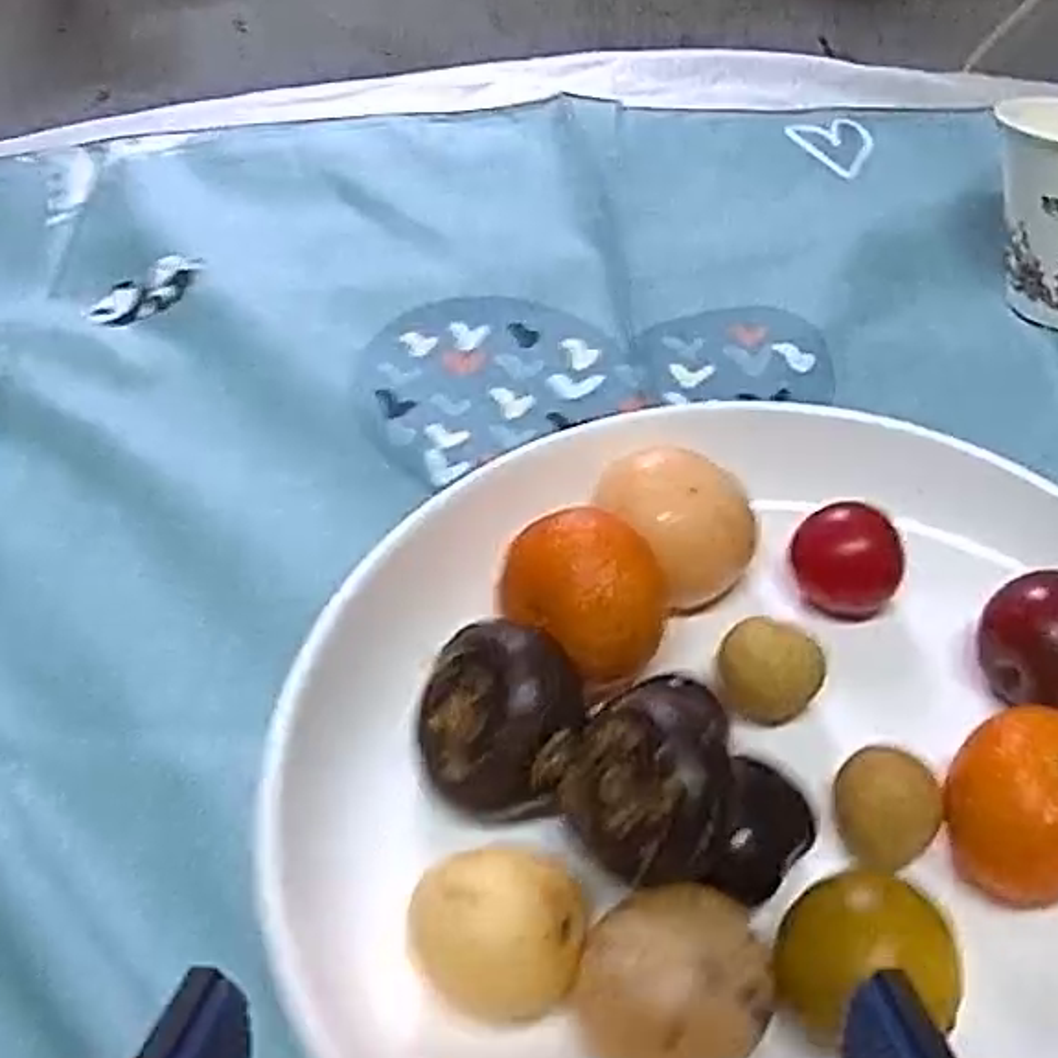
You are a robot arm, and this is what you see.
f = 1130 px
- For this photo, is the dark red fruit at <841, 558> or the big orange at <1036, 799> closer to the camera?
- the big orange
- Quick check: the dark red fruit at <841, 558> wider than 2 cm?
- yes
